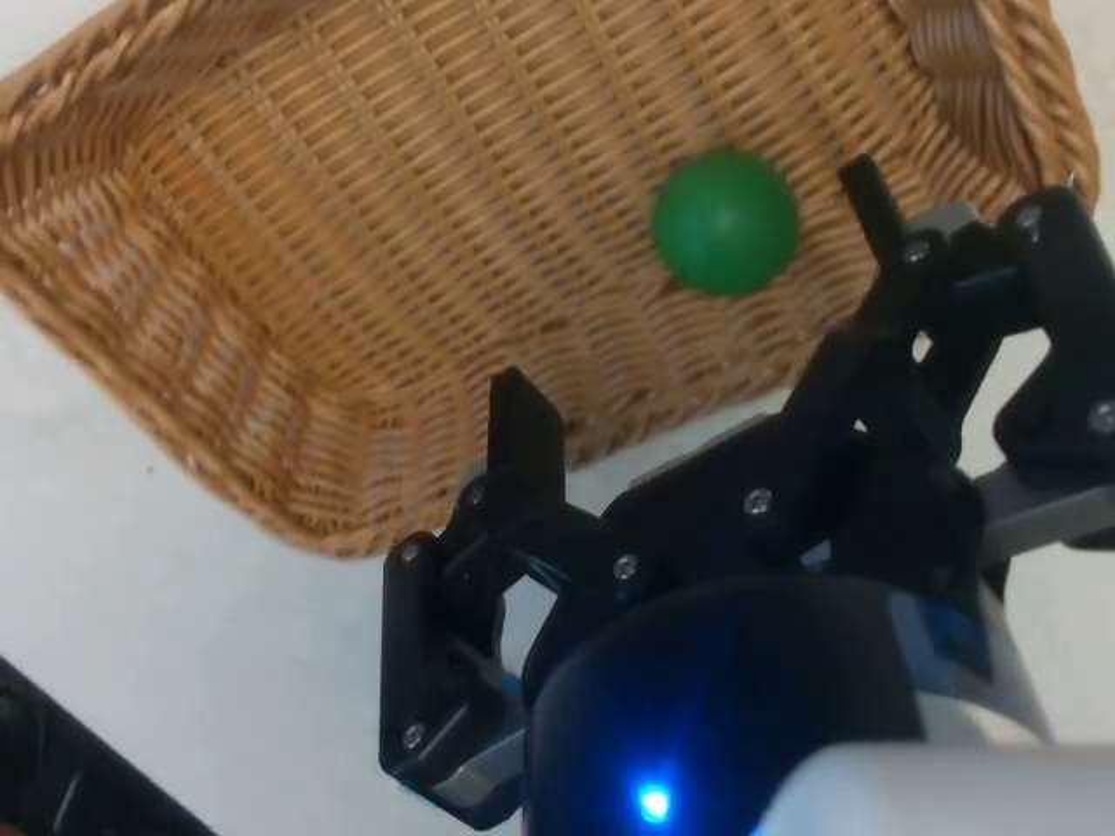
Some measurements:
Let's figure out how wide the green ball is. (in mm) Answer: 43
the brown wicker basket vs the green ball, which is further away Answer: brown wicker basket
